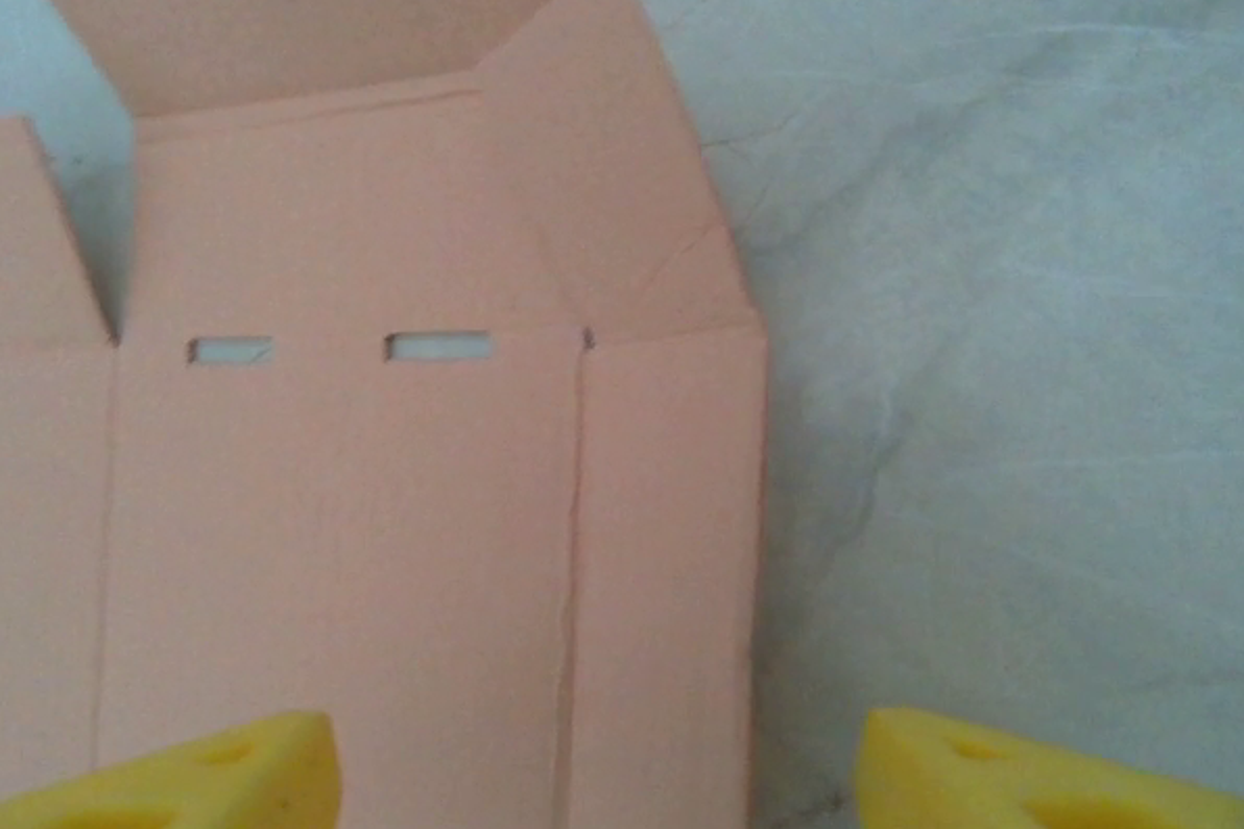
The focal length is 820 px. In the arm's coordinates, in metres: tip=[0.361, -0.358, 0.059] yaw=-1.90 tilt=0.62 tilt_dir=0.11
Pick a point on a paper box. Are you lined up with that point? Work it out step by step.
Paper box: pixel (349, 546)
Spot straight below the gripper: (663, 690)
Error right in the picture ≈ -0.057 m
Error up in the picture ≈ 0.023 m
Picture right, in the arm's axes = (cos(yaw), sin(yaw)) = (cos(-1.90), sin(-1.90)) = (-0.323, -0.946)
Picture up, in the arm's axes = (-sin(yaw), cos(yaw)) = (0.946, -0.323)
Move = error right × picture right + error up × picture up = -0.057 × (-0.323, -0.946) + 0.023 × (0.946, -0.323) = (0.040, 0.046) m
New position = tip + move = (0.361, -0.358) + (0.040, 0.046) = (0.401, -0.312) m
Distance to move = √(0.040² + 0.046²) = 0.061 m
Lined up (within 0.02 m)? 0.061 ≥ 0.02, so no
